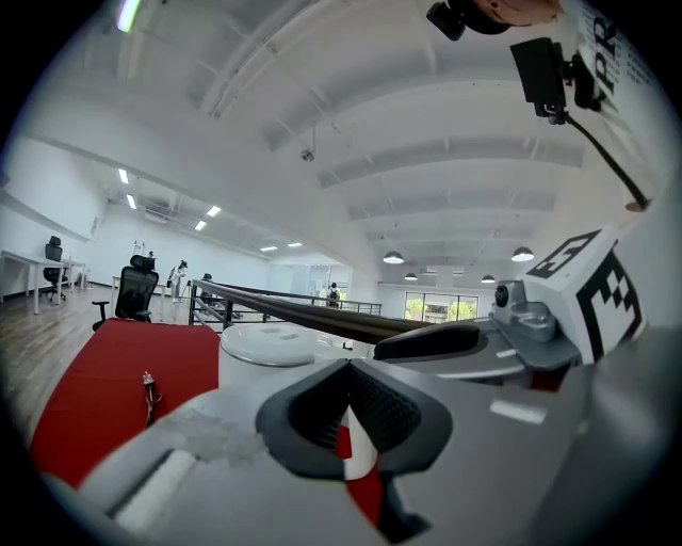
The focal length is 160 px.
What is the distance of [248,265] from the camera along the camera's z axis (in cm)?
508.4

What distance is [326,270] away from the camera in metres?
5.036

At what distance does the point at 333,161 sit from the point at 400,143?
123.5 cm

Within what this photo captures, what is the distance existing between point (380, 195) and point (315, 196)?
147.4cm

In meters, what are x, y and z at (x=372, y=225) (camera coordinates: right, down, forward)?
(0.860, -1.544, 4.609)

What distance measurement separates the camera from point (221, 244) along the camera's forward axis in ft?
15.018

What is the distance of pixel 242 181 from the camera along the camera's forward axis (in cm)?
193.4

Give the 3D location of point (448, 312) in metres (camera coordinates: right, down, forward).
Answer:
(3.781, 1.284, 5.169)

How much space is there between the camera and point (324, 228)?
11.725ft

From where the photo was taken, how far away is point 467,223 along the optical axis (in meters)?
3.484

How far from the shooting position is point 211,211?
3.052m

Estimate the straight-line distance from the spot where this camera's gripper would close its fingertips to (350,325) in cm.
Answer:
30.9

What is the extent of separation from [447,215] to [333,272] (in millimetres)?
3577

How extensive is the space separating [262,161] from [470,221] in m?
4.731

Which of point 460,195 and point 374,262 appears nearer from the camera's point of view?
point 460,195

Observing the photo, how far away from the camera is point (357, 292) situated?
5.134 meters

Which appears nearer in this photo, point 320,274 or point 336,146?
point 336,146

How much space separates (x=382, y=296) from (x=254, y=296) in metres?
5.478

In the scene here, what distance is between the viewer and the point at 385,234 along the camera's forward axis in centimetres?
477.3

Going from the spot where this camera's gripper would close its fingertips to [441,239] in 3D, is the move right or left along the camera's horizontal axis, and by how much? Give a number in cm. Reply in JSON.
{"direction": "right", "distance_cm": 277.8}

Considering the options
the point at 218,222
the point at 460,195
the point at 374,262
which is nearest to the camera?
the point at 460,195

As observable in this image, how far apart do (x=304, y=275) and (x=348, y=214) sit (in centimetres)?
232.8

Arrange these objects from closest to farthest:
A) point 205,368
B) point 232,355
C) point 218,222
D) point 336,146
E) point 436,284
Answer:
1. point 232,355
2. point 205,368
3. point 336,146
4. point 218,222
5. point 436,284

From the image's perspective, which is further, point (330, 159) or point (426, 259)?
point (426, 259)

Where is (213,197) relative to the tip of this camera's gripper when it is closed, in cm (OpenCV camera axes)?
(-171.1, -110.2, 154.2)

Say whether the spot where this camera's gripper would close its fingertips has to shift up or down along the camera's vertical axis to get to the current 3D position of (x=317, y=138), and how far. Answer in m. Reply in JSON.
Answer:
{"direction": "up", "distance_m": 2.292}

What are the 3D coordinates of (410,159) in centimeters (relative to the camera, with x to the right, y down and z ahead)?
(113.5, -199.6, 224.6)
